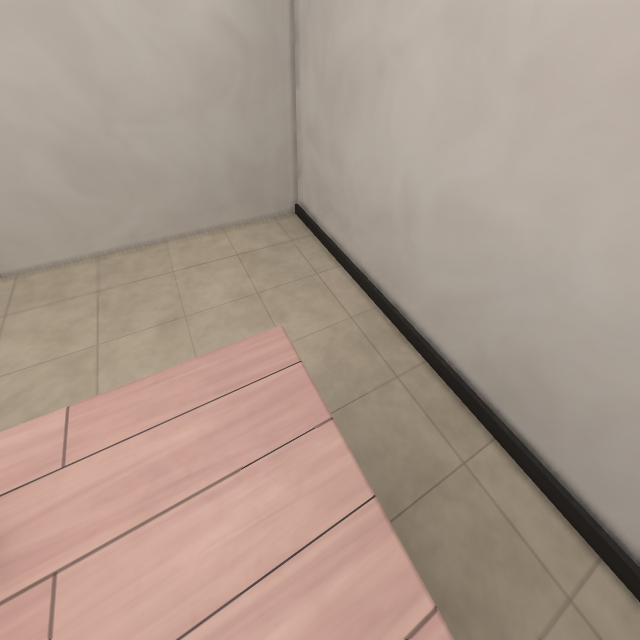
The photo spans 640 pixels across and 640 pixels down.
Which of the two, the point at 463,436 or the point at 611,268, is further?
the point at 463,436

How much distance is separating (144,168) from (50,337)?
44.76 inches

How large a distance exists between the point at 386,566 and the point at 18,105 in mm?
2204

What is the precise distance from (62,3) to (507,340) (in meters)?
2.321

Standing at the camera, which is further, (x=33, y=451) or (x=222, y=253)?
(x=222, y=253)

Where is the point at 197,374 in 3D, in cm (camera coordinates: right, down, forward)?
(-24.2, 10.8, 47.8)

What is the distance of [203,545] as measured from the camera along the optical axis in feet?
1.077

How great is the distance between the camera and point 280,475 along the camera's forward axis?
382 millimetres

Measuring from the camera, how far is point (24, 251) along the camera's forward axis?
60.78 inches

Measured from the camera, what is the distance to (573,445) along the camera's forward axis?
86.7 cm

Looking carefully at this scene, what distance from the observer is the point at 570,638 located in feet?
2.493

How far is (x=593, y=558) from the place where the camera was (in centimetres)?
87.8

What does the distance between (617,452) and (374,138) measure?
1.517 m

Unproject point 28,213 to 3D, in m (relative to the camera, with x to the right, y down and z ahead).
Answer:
(-1.722, -0.629, 1.431)

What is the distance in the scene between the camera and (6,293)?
4.921ft

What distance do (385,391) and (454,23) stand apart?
1.366m

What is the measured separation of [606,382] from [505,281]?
40.5 cm

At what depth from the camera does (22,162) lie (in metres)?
1.284

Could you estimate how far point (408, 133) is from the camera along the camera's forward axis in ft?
3.307

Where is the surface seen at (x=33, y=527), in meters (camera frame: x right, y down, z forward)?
(-0.392, 0.284, 0.331)

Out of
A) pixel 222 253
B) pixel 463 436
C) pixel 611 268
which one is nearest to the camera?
pixel 611 268

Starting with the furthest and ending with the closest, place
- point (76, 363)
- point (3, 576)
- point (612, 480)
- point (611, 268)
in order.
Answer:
point (76, 363), point (612, 480), point (611, 268), point (3, 576)

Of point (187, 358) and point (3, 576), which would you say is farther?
point (187, 358)
